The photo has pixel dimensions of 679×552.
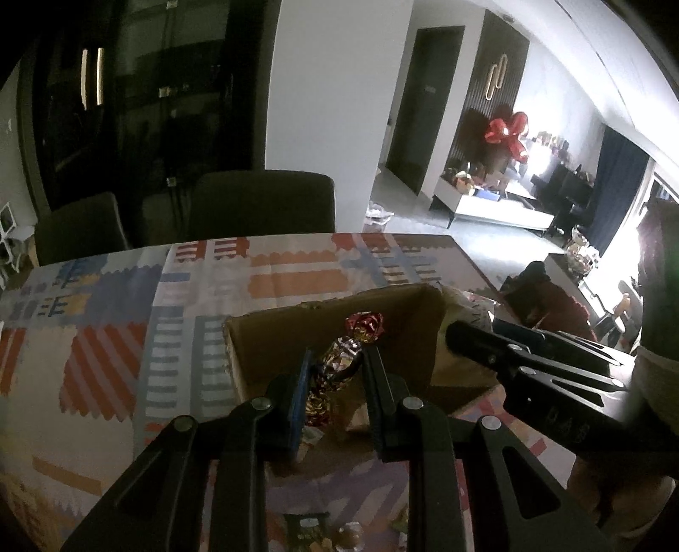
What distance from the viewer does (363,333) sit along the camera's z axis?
0.427 feet

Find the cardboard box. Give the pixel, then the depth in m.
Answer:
(272,340), 0.257 m

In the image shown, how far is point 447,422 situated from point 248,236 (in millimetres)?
566

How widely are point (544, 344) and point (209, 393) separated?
372 millimetres

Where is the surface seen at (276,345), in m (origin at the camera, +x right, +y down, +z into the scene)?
(-0.063, 0.060, 0.266)

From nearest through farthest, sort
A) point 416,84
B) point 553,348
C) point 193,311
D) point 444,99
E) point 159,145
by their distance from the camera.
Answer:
point 553,348 < point 193,311 < point 159,145 < point 444,99 < point 416,84

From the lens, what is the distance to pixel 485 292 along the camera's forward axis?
1.792 feet

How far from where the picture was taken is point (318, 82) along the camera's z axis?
2.966 feet

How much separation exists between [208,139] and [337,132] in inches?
25.63

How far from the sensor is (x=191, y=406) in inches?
11.33

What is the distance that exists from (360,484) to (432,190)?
2.746 meters

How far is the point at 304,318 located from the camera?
0.253m

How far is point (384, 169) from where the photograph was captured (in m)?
3.255

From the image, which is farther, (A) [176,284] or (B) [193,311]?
(A) [176,284]

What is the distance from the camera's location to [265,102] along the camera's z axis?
35.93 inches

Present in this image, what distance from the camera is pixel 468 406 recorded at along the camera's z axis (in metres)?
0.193

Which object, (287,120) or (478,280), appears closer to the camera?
(478,280)

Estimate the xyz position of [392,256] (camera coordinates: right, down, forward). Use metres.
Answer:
(0.128, -0.074, 0.582)
